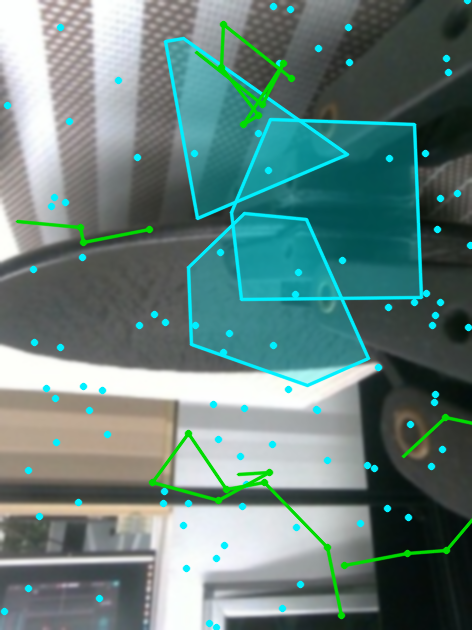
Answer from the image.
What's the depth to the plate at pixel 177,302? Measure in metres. 0.17 m
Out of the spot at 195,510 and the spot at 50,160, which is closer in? the spot at 50,160
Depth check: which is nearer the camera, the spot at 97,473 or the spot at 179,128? the spot at 179,128
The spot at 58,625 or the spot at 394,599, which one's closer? the spot at 394,599
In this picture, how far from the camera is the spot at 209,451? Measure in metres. 1.42 m
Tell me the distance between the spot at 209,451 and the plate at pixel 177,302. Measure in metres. 1.32 m
